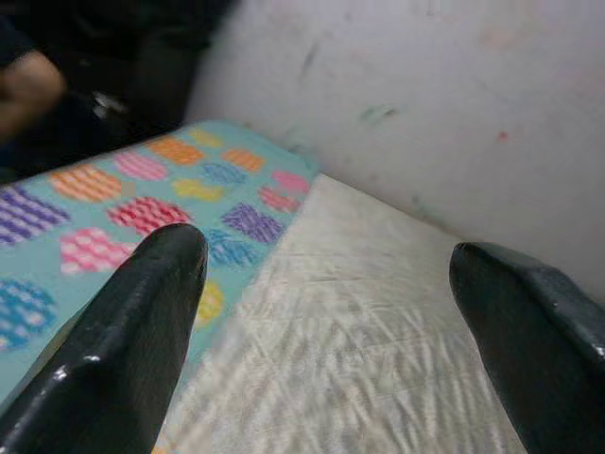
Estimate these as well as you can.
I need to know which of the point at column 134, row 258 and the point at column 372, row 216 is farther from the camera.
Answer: The point at column 372, row 216 is the farther one.
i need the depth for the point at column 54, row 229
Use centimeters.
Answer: Roughly 61.8 centimeters from the viewpoint.
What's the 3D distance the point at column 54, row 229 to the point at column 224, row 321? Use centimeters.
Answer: Close to 31.6 centimeters.
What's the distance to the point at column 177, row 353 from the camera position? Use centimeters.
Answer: It's 8.4 centimeters away.
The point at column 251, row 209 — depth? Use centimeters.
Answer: Somewhere near 93.5 centimeters.
